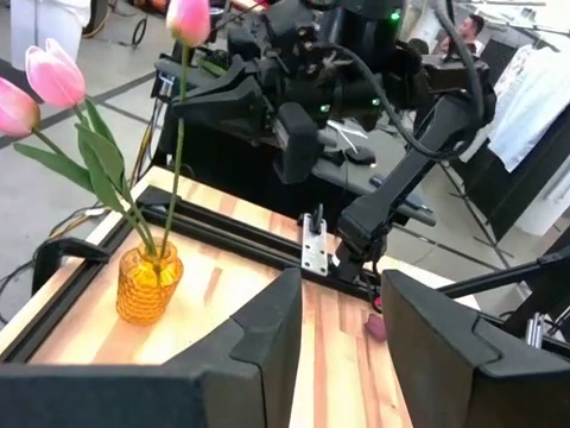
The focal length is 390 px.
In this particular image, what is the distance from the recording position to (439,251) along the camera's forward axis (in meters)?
3.09

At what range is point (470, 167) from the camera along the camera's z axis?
4.76 meters

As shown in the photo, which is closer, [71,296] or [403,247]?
[71,296]

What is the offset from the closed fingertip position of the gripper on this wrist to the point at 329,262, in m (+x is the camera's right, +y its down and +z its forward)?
(0.068, 0.071, 0.619)

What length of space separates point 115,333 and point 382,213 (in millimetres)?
424

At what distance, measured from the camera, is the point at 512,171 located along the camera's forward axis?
155.86 inches

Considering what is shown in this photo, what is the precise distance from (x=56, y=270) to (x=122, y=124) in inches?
102.59

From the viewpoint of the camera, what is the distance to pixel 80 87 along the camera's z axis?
0.30 meters

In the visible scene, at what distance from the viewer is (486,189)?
168.54 inches

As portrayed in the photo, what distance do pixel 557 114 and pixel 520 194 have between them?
827 mm

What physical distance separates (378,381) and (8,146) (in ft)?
7.66

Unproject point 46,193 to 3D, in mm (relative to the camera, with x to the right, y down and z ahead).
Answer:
(-1162, -101, 1943)

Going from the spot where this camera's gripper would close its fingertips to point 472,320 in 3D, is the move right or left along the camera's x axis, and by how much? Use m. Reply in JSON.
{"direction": "right", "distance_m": 0.019}

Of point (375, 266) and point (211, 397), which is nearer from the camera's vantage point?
point (211, 397)

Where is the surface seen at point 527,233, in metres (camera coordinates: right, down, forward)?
(2.862, 0.231, 4.330)

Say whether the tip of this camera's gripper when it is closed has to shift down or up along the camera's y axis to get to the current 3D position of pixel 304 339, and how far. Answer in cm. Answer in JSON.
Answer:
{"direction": "down", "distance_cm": 16.6}

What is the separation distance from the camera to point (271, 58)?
341 millimetres

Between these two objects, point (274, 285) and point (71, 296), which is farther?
point (71, 296)

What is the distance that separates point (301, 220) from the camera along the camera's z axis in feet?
2.72

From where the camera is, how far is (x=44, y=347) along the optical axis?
421mm

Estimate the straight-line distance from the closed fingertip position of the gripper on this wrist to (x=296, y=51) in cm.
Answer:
26.5

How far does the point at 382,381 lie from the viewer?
1.836 feet

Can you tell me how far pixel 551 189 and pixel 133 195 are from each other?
4.60 metres

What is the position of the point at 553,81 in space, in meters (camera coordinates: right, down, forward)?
(2.683, -1.322, 3.650)

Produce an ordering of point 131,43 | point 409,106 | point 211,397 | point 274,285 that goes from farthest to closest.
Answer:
1. point 131,43
2. point 409,106
3. point 274,285
4. point 211,397

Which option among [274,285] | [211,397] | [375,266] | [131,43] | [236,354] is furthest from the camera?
[131,43]

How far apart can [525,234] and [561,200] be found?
53.0 cm
